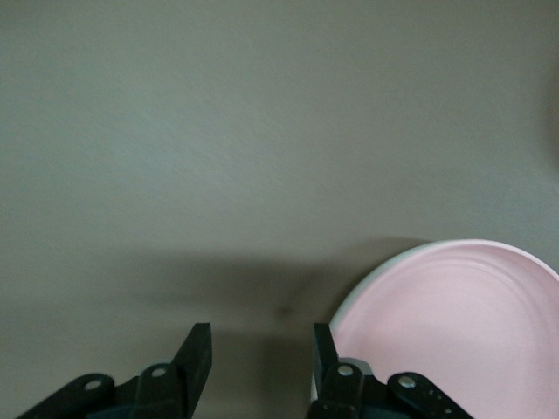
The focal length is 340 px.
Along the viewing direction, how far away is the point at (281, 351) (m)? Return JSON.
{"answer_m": 0.228}
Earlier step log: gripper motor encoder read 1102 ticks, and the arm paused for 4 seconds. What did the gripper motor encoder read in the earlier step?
The gripper motor encoder read 1102 ticks.
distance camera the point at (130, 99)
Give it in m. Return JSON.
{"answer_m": 0.213}
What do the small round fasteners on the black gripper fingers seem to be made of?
They seem to be made of metal.
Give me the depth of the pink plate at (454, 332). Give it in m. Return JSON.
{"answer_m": 0.237}
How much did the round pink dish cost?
Can't tell from the photo.
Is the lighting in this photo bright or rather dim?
Rather dim.
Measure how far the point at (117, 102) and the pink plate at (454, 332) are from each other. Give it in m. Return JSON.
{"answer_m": 0.274}
